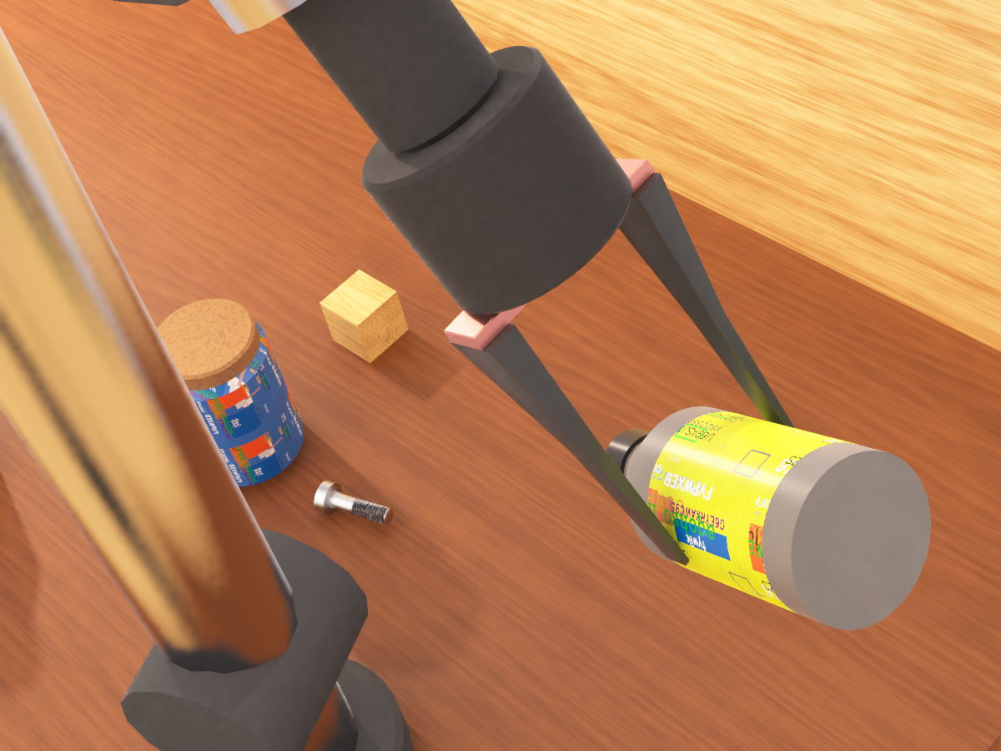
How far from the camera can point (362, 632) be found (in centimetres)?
101.8

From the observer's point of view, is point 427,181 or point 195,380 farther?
point 195,380

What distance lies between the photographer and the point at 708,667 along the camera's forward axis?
95.8 cm

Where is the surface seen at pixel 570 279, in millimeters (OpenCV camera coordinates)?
(52, -73, 1195)

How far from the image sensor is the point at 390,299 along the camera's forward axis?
115.8cm

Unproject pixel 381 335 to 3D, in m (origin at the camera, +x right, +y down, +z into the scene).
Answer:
(-0.088, -0.029, 1.169)

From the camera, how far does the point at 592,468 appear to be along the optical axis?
0.553 m

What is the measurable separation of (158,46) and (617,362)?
24.28 inches

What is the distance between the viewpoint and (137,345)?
26.02 inches

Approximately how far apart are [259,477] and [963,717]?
0.490 metres

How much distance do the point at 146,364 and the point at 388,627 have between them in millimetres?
394

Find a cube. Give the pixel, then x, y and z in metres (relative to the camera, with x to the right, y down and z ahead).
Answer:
(364, 315), at (-0.098, -0.043, 1.148)

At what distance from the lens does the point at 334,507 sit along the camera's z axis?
1.075 meters

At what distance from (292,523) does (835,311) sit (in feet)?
1.345

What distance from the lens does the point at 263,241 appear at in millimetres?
1282

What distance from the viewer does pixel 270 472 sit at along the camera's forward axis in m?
1.105

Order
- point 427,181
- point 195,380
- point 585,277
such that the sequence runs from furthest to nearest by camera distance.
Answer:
point 585,277, point 195,380, point 427,181

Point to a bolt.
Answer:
(339, 501)

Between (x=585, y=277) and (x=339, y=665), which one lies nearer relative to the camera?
(x=339, y=665)
